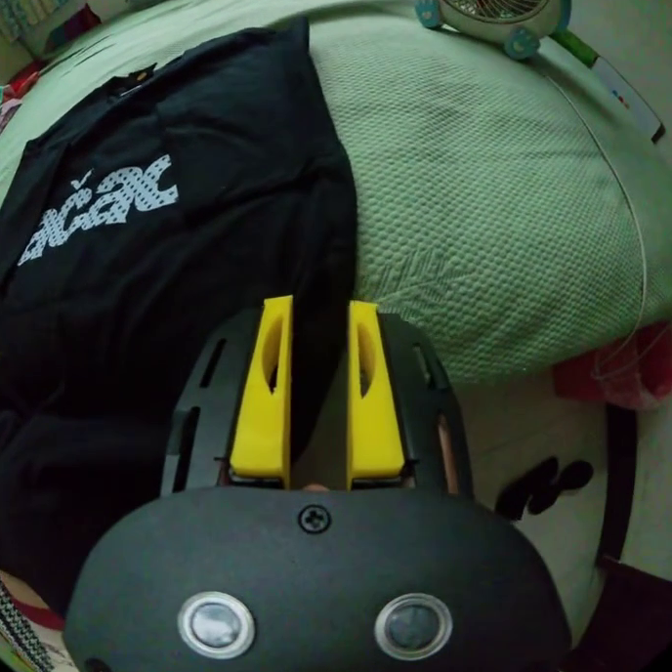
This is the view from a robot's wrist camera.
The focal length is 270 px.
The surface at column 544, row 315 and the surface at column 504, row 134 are 20.0 cm apart.
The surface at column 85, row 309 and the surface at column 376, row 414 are 25.6 cm apart.
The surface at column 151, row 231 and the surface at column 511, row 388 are 85.2 cm apart.
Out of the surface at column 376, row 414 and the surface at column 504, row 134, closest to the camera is the surface at column 376, row 414.
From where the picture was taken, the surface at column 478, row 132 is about 21.7 cm away.
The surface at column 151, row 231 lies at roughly 18.6 cm from the camera.
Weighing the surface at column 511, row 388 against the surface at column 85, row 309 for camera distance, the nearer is the surface at column 85, row 309.
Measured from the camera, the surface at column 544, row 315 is 20.4 cm away.
